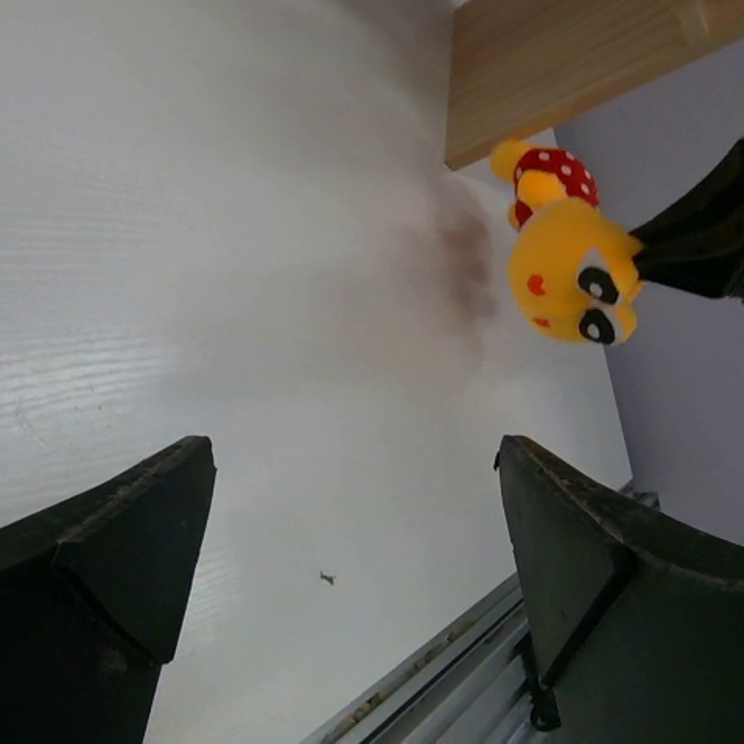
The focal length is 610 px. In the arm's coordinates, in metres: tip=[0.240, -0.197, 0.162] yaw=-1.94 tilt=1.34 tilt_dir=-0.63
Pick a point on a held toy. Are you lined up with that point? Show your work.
Held toy: pixel (573, 276)
Going straight down, the gripper lands at: (77, 504)
Error right in the picture ≈ 0.230 m
Error up in the picture ≈ 0.152 m
Picture right, in the arm's axes = (cos(yaw), sin(yaw)) = (cos(-1.94), sin(-1.94)) = (-0.361, -0.933)
Picture up, in the arm's axes = (-sin(yaw), cos(yaw)) = (0.933, -0.361)
Move = error right × picture right + error up × picture up = 0.230 × (-0.361, -0.933) + 0.152 × (0.933, -0.361) = (0.059, -0.269) m
New position = tip + move = (0.240, -0.197) + (0.059, -0.269) = (0.299, -0.466) m
Distance to move = √(0.059² + (-0.269)²) = 0.275 m
Lined up (within 0.02 m)? 0.275 ≥ 0.02, so no
